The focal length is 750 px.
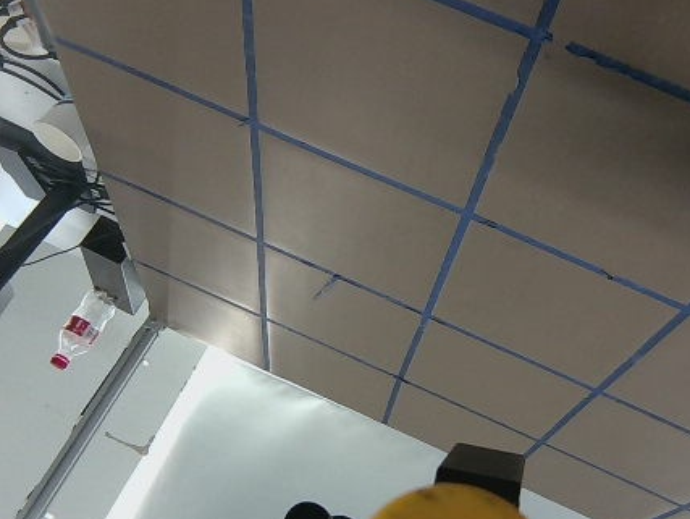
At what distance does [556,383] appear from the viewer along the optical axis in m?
0.967

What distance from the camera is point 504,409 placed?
1100 mm

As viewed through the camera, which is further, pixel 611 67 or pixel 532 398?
pixel 532 398

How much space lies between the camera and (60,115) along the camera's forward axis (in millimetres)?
989

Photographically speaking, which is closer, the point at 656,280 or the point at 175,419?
the point at 656,280

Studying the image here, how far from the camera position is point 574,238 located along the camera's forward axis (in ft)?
2.346

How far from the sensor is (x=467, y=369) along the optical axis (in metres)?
1.043

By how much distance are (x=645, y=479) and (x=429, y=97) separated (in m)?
0.750

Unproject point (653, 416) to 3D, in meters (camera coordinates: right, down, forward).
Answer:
(0.395, 0.201, 0.932)

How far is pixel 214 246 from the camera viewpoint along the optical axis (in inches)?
41.26

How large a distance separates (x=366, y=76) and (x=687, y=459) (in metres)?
0.702

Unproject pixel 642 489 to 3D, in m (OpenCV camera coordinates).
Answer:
(0.463, 0.357, 1.128)

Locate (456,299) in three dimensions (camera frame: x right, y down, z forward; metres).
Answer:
(0.135, 0.049, 0.900)

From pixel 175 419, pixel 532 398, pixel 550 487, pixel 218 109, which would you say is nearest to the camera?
pixel 218 109

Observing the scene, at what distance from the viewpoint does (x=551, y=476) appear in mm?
1235

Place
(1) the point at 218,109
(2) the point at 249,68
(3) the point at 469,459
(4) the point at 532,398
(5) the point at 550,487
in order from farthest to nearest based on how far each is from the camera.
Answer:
(5) the point at 550,487, (4) the point at 532,398, (1) the point at 218,109, (2) the point at 249,68, (3) the point at 469,459

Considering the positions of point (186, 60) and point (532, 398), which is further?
point (532, 398)

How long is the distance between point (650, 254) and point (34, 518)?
1.068m

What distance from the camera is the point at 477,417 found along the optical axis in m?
1.168

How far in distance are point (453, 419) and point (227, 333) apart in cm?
41.5

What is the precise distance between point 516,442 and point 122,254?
0.730 m

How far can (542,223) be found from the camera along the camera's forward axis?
0.719m

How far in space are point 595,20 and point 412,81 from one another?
168 mm
